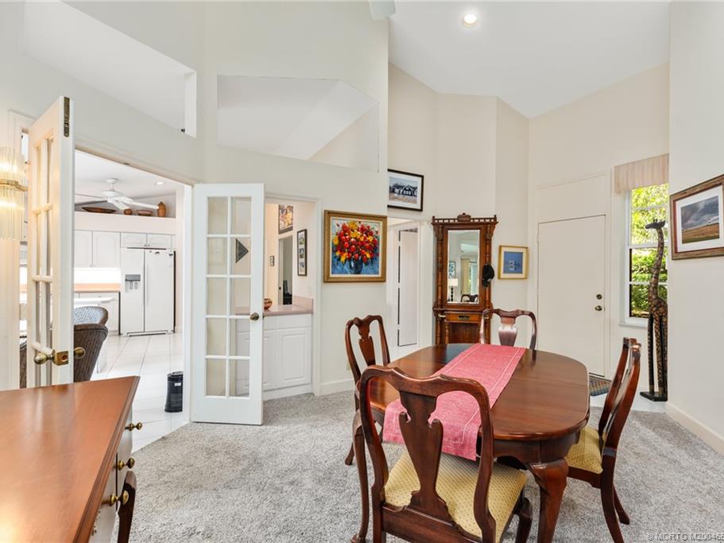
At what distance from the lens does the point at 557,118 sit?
4.68 m

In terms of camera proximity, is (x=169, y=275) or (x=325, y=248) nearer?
(x=325, y=248)

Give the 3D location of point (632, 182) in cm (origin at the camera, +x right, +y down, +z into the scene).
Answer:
(286, -94, 391)

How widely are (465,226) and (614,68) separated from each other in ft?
7.33

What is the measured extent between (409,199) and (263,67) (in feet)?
6.90

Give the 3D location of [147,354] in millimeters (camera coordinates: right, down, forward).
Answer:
(-3101, 1209, 5484)

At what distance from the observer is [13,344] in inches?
74.4

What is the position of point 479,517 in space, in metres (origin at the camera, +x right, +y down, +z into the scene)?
(0.36, 0.75, 1.13)

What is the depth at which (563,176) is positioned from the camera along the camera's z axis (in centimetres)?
460

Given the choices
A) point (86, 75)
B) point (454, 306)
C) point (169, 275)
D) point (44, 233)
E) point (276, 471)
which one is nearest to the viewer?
point (44, 233)

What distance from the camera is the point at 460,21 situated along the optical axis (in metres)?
3.70

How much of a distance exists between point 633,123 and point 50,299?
514 cm

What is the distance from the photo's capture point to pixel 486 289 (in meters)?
4.54

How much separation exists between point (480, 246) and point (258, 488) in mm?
3561

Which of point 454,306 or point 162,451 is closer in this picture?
point 162,451

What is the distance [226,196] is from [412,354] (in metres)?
1.92

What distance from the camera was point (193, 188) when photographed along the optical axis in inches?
121

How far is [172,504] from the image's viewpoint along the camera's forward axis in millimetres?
1962

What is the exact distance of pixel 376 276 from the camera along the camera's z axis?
12.9 ft

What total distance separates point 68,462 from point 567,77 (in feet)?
17.0

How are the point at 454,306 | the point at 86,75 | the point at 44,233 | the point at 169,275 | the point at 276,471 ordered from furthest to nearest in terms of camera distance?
the point at 169,275 > the point at 454,306 > the point at 86,75 > the point at 276,471 > the point at 44,233

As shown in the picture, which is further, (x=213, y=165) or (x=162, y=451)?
(x=213, y=165)

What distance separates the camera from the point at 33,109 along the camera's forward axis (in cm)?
195
